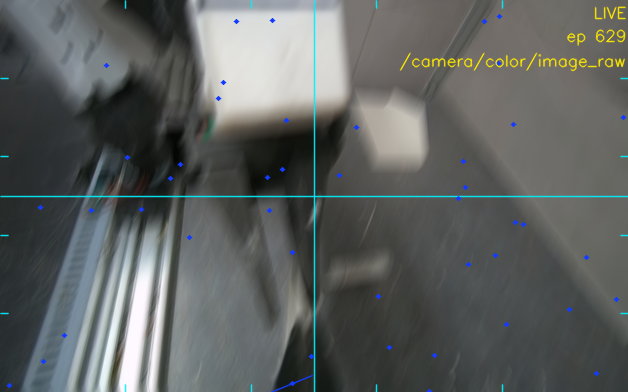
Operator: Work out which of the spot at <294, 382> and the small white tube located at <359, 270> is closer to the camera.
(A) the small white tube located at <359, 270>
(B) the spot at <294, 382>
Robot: B
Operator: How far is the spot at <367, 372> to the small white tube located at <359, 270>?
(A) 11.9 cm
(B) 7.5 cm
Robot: A
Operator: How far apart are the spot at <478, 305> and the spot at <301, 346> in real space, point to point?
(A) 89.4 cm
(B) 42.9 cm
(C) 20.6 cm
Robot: B
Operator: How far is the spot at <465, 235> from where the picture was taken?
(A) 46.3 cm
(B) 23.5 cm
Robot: A
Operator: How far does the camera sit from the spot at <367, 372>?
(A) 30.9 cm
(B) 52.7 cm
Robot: A
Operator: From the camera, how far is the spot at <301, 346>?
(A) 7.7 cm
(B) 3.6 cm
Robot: A
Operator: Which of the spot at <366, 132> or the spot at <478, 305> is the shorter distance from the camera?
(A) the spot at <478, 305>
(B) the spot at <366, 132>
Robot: A
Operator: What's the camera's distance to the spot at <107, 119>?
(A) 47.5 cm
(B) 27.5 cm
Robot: B
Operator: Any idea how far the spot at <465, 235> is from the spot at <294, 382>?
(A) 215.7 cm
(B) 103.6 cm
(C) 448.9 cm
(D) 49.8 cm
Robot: D
